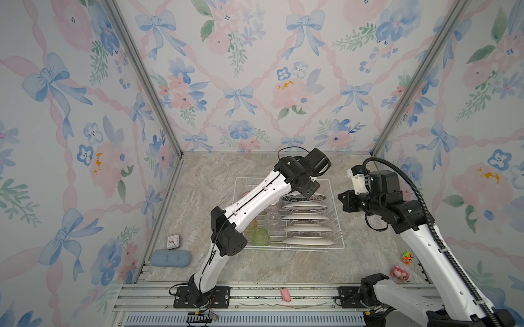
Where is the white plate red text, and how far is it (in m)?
(300, 216), 0.845 m
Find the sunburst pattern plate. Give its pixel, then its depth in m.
(304, 207), 0.940 m
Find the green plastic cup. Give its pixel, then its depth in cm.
(260, 235), 79.8 cm
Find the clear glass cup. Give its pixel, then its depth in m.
(273, 220), 0.840 m
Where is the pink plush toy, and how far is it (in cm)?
(396, 271), 78.3 cm
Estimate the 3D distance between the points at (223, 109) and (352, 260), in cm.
92.3
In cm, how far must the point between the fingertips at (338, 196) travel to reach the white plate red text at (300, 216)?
18.7
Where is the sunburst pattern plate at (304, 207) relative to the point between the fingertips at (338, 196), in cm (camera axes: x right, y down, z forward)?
-8.4, 7.1, 20.0
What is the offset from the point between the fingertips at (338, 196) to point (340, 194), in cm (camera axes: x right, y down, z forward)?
0.0, -0.7, -1.4
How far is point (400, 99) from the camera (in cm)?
99.1
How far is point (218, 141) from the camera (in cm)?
120.1
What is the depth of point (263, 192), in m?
0.515
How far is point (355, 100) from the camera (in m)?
1.007
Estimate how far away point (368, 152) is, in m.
1.264
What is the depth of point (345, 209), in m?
0.639
